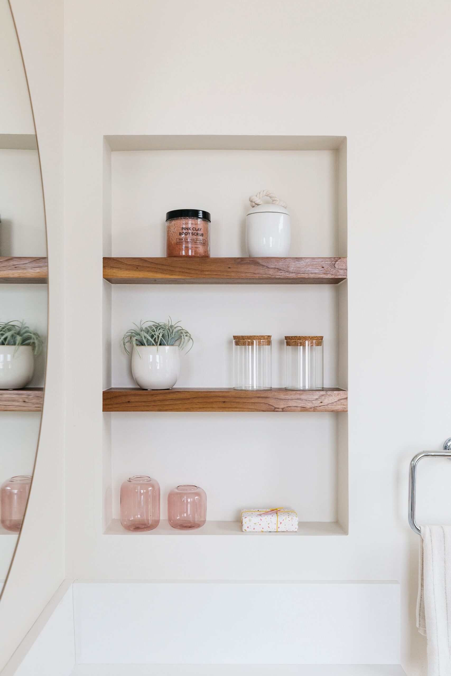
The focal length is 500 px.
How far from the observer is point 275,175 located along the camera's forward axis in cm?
121

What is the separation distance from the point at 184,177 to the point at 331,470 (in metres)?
0.80

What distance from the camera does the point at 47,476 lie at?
98 centimetres

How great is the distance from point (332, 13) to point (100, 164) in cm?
61

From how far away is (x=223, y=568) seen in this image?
3.58 ft

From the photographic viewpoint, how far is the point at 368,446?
1.10 meters

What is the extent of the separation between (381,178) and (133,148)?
0.58 m

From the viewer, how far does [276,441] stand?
1.20m

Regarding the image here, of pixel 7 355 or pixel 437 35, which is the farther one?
pixel 437 35

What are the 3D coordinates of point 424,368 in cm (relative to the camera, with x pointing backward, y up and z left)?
(-111, -7, -45)

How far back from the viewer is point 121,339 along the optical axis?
47.1 inches

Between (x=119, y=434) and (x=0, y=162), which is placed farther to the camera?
(x=119, y=434)

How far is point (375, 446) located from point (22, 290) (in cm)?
80

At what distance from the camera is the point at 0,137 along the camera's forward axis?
68 centimetres

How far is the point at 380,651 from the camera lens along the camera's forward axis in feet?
3.50

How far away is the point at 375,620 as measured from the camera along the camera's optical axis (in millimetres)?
1069

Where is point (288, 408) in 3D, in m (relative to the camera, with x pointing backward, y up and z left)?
(-1.06, -0.15, -0.13)

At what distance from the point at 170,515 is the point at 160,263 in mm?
569

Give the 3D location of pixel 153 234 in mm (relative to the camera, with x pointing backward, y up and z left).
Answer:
(-1204, 251, 175)

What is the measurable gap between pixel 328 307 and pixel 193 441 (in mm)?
459

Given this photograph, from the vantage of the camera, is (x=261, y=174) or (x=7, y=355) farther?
(x=261, y=174)
